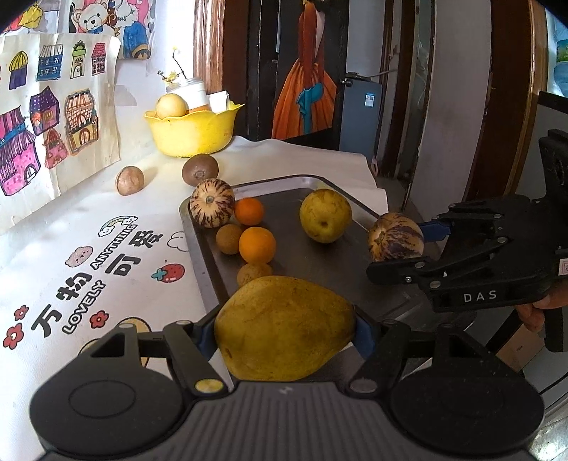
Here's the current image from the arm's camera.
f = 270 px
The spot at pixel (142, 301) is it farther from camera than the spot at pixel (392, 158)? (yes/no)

no

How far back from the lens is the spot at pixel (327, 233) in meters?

approximately 0.23 metres

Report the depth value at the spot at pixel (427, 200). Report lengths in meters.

approximately 1.31 metres

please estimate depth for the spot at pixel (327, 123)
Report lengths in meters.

approximately 1.27 metres

